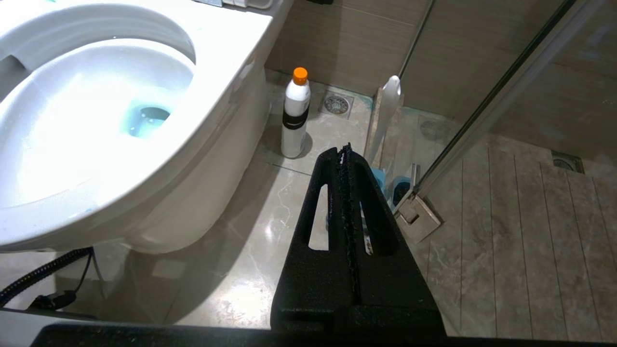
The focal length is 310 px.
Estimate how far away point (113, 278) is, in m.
0.671
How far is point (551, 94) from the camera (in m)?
0.859
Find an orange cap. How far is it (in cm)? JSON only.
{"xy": [301, 73], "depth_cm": 68.0}
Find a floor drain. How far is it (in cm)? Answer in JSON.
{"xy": [566, 162], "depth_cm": 96.2}
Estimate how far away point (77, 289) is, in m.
0.595
